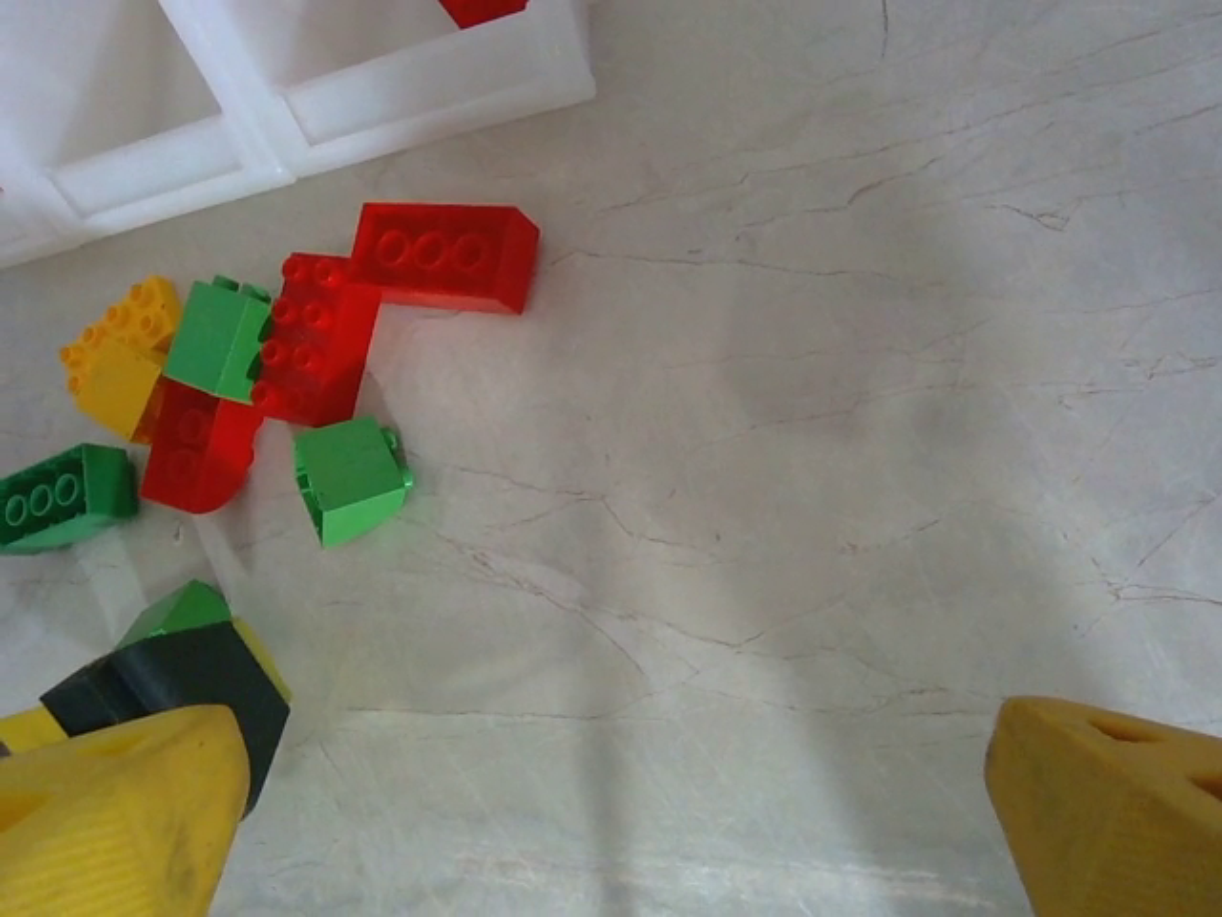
- How far off is the green lego at 354,478 from whoever took this picture? A rough figure will do. Reply in plain English.
- The range from the camera to the green lego at 354,478 is 10 inches.
- Which one is more distant from the lens: the red lego at 443,256 or the green brick at 79,491? Reply in plain English.
- Of the red lego at 443,256 and the green brick at 79,491, the more remote from the camera is the green brick.
